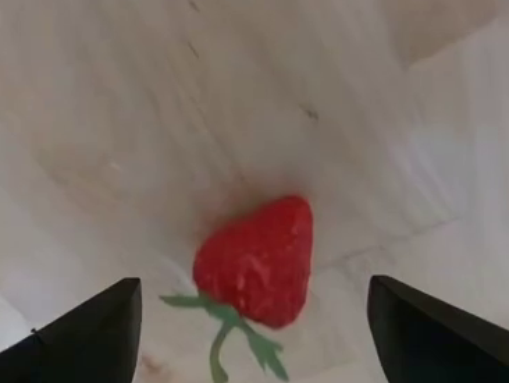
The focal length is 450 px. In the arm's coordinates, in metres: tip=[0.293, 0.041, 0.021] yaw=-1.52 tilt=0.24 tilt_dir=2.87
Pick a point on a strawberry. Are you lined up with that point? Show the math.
Strawberry: pixel (253, 256)
Where the gripper would land: (253, 284)
Offset right in the image ~ -0.001 m
Offset up in the image ~ 0.005 m
Image right, in the arm's axes = (cos(yaw), sin(yaw)) = (cos(-1.52), sin(-1.52)) = (0.051, -0.999)
Image up, in the arm's axes = (-sin(yaw), cos(yaw)) = (0.999, 0.051)
Move = offset right * image right + offset up * image up = -0.001 * (0.051, -0.999) + 0.005 * (0.999, 0.051) = (0.005, 0.001) m
Goal = tip + move = (0.293, 0.041) + (0.005, 0.001) = (0.298, 0.042) m
Length of the move = sqrt(0.005**2 + 0.001**2) = 0.005 m
Lined up (within 0.02 m)? 0.005 < 0.02, so yes
